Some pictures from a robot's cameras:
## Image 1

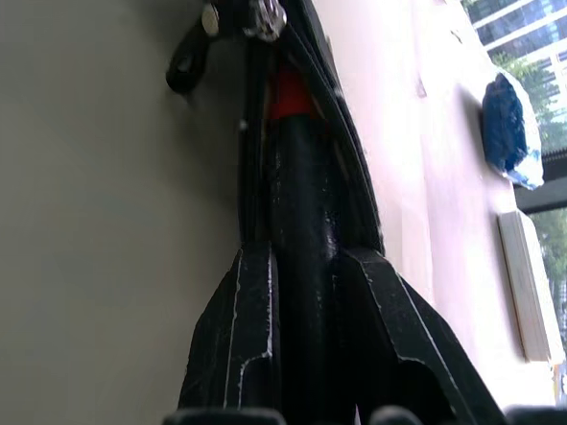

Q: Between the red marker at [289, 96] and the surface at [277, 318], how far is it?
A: ~2.7 inches
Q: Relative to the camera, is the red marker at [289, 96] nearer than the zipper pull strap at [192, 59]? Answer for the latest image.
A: yes
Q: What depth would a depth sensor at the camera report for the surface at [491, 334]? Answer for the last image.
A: ~13.1 inches
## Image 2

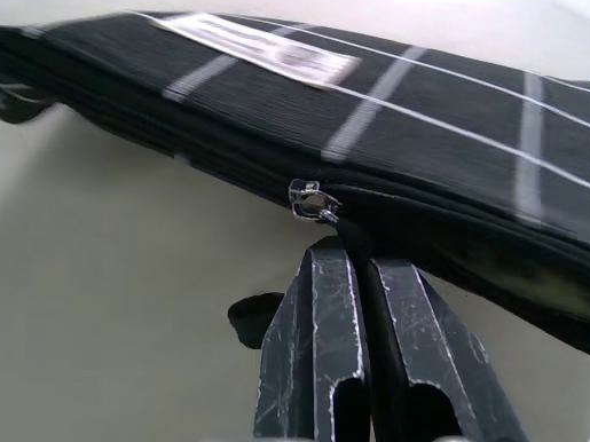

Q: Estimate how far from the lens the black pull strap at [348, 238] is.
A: ~3.8 inches
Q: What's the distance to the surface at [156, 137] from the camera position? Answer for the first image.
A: ~5.3 inches
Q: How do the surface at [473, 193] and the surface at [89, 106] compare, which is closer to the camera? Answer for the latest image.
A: the surface at [473, 193]
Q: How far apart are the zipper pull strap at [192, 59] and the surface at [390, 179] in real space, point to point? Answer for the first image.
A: ~6.3 inches
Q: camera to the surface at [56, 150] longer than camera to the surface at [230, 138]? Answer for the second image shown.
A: yes
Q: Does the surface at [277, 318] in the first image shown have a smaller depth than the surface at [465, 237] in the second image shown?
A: yes
